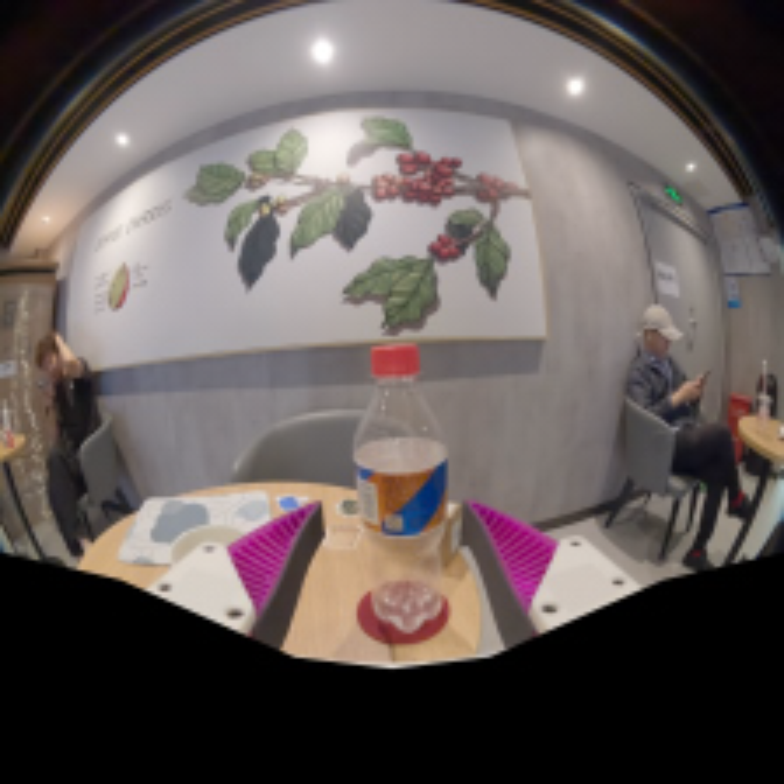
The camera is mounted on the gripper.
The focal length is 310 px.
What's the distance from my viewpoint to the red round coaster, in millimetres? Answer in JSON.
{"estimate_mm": 245}
